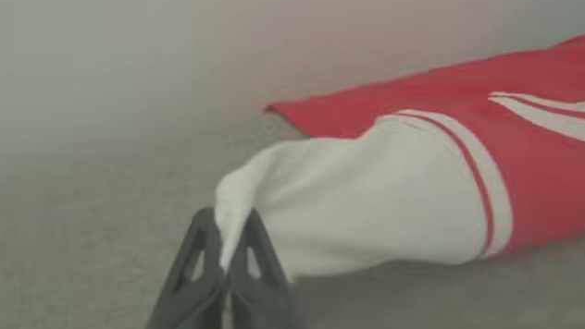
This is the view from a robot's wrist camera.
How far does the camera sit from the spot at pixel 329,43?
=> 41.9 cm
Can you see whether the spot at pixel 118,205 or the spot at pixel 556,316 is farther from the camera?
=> the spot at pixel 118,205
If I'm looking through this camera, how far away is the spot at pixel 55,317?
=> 20.0 cm
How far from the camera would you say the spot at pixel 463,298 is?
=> 20.1 cm
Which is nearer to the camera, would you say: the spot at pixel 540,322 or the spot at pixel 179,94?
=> the spot at pixel 540,322
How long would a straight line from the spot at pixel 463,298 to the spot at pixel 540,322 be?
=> 3.0 cm
